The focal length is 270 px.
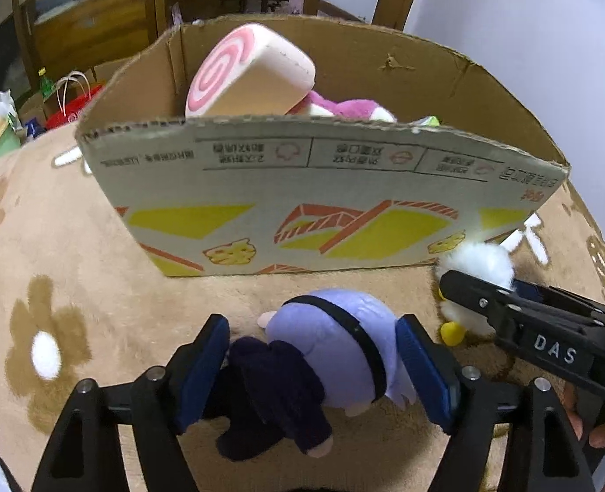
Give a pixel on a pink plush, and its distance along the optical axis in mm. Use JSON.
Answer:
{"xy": [351, 108], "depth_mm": 165}

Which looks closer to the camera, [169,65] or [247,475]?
[247,475]

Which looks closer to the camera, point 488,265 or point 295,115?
point 295,115

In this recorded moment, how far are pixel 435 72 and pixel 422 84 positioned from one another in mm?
18

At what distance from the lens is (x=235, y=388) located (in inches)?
4.09

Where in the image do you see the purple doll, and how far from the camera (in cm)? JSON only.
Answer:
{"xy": [316, 356], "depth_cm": 10.3}

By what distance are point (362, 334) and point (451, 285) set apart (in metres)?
0.082

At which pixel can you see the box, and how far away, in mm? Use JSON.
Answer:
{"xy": [316, 206], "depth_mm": 108}

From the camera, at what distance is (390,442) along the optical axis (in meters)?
0.117

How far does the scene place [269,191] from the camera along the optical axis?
0.318ft

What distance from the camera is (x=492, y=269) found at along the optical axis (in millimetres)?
137

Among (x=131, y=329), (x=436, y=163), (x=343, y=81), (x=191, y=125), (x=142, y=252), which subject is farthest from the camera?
(x=343, y=81)

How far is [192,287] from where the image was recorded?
0.152m

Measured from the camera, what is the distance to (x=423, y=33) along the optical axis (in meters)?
1.286

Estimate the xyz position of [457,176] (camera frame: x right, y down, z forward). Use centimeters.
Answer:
(6.3, -2.9, 9.6)

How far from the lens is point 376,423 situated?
123 millimetres

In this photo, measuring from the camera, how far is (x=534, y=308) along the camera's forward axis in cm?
9.2

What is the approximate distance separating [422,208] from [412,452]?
0.452 feet

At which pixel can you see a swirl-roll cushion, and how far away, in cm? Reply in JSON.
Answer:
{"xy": [250, 77], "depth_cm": 12.5}

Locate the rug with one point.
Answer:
(75, 294)

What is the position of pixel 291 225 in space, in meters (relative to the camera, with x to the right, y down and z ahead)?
(-0.005, -0.009, 0.118)

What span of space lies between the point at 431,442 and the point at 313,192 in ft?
0.513
